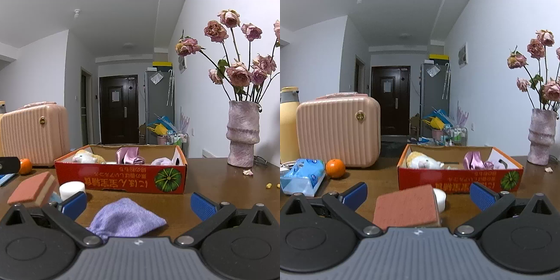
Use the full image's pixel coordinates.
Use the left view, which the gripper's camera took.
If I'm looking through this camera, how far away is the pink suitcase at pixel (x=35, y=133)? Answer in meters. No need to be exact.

0.50 meters

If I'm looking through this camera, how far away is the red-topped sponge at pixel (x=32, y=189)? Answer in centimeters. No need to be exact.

22 centimeters

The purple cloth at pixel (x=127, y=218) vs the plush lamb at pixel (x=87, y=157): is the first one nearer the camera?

Yep

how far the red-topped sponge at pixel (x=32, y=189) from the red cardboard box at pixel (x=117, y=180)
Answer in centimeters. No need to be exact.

19 centimeters

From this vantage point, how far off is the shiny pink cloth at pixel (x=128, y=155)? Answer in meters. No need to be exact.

0.38 meters

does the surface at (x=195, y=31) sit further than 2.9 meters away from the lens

Nope

